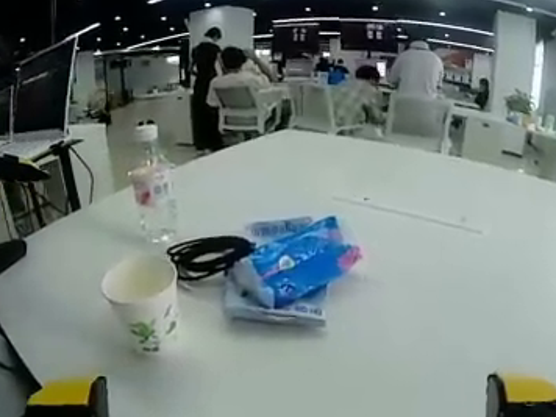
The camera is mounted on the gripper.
Tip to tip, the blue packet seen at (291, 267) measures about thirteen centimetres.
The physical width of the blue packet seen at (291, 267) comes out to seven centimetres.
Looking at the bottle seen at (152, 175) and the blue packet seen at (291, 267), what sits nearer the lens is the blue packet.
